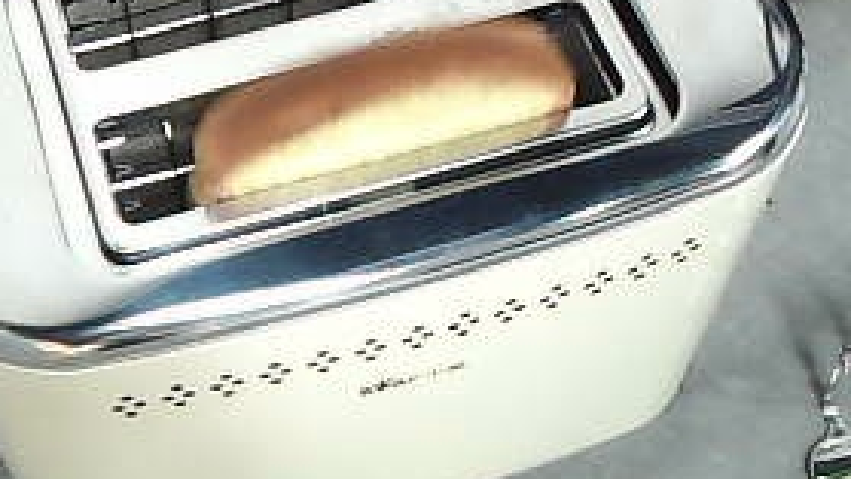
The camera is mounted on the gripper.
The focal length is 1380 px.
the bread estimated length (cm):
10
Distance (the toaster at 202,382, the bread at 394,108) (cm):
9
